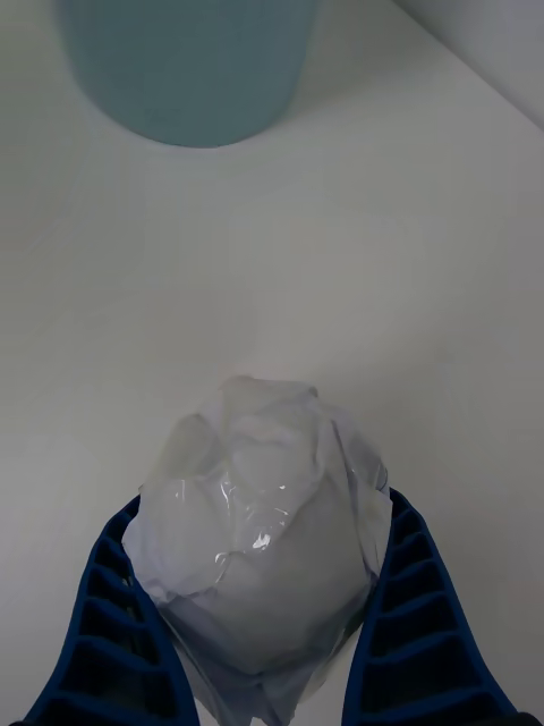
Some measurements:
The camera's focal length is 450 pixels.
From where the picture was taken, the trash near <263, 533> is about 8.8 centimeters away.
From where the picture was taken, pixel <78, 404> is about 21.8 centimeters away.
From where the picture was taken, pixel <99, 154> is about 25.2 centimeters away.
